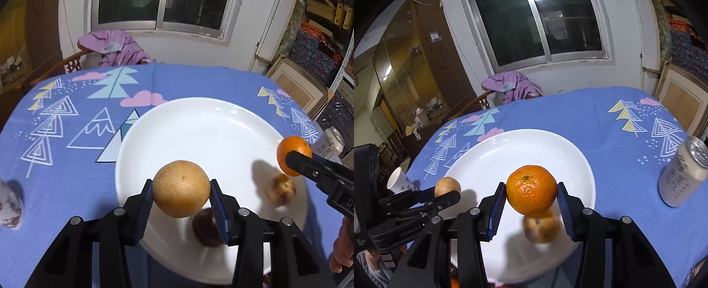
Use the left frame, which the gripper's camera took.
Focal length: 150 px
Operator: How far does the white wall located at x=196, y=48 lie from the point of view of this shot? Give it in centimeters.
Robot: 104.0 centimetres
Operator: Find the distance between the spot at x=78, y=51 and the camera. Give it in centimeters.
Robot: 83.2 centimetres
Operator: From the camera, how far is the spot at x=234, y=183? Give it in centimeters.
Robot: 18.1 centimetres
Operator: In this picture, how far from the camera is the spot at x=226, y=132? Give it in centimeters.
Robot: 23.5 centimetres
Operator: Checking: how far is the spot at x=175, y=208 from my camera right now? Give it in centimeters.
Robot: 10.0 centimetres
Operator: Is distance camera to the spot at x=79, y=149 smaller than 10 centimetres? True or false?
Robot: false
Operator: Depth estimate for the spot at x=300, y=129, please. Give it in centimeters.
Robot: 30.7 centimetres
